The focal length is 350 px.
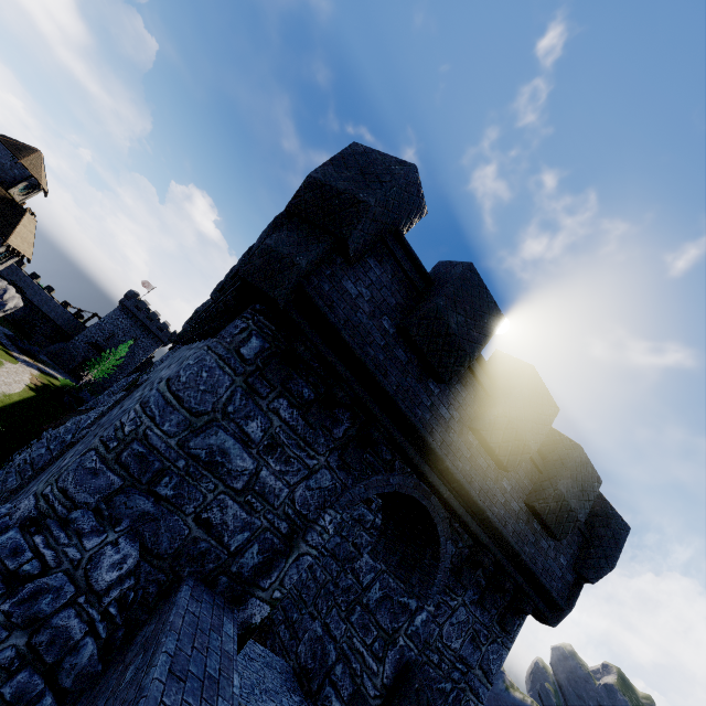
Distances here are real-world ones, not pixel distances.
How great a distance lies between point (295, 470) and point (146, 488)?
6.87 feet

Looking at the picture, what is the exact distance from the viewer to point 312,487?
589cm

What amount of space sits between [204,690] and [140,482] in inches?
97.9

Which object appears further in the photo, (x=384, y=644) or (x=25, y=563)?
(x=384, y=644)

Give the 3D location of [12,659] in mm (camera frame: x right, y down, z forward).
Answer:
(-3559, 3201, 3691)

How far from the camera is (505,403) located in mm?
6770

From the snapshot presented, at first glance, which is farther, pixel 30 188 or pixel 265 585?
pixel 30 188

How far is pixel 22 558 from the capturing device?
3936 mm

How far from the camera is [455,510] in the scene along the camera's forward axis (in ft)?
22.7

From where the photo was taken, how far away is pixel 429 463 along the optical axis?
6.62 metres

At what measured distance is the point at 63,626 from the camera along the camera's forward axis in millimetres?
3975

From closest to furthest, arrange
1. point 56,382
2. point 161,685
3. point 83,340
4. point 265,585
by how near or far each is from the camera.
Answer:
point 161,685
point 265,585
point 56,382
point 83,340

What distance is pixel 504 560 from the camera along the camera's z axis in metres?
7.57

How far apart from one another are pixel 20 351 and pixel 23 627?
2398 inches

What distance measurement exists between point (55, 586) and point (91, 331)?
2846 inches

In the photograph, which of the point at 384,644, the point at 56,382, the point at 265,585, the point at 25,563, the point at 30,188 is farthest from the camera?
the point at 56,382

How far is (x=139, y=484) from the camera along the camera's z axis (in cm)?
470

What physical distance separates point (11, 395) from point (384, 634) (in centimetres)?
4367

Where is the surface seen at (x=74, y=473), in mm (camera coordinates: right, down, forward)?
(-3523, 1528, 4465)

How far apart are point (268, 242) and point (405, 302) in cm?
249

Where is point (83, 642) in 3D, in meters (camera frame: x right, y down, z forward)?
(-3.16, 3.39, 4.14)

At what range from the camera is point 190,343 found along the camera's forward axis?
10375 millimetres
